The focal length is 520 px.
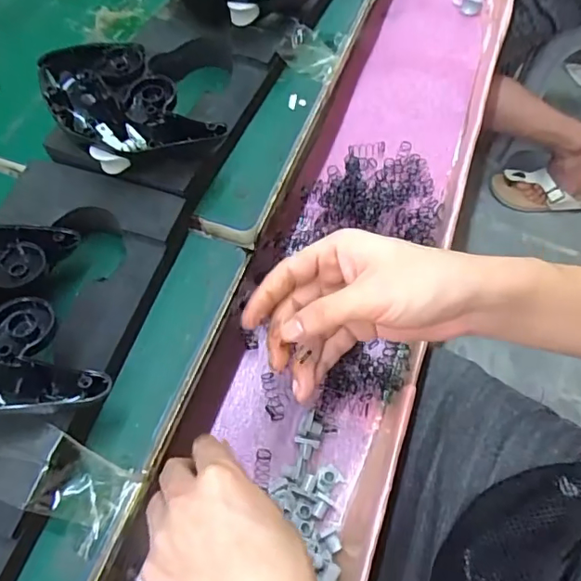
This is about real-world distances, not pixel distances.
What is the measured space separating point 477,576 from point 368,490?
3.70 inches

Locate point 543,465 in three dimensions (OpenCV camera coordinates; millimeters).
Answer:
(219, 152, 450)

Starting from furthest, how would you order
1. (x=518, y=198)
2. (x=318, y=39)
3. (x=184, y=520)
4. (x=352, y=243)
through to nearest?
(x=518, y=198)
(x=318, y=39)
(x=352, y=243)
(x=184, y=520)

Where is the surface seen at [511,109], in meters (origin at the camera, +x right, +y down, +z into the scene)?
(0.491, -0.400, 1.153)

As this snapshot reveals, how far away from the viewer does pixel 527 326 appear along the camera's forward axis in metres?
0.338

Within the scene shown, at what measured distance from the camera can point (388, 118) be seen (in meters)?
0.604

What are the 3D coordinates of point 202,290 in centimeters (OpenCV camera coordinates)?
(-6.5, 0.0, 38.8)

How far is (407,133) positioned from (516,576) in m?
0.447

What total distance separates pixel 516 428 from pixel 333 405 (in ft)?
0.616

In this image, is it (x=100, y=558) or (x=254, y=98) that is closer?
(x=100, y=558)

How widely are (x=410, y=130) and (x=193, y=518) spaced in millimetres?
479

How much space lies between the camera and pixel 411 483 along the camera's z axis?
475 mm

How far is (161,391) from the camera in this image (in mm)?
350

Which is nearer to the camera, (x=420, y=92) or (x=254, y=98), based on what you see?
(x=254, y=98)

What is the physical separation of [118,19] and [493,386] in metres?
0.534

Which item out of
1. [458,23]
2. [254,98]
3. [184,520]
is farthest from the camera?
[458,23]

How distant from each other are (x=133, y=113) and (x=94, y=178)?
0.183 ft

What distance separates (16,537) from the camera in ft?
0.908

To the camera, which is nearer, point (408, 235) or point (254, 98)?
point (254, 98)

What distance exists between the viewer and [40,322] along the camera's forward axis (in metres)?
0.299

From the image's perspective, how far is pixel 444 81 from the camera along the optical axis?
2.097 ft

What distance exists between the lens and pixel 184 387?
0.351m

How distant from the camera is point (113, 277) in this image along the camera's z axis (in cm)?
36.3
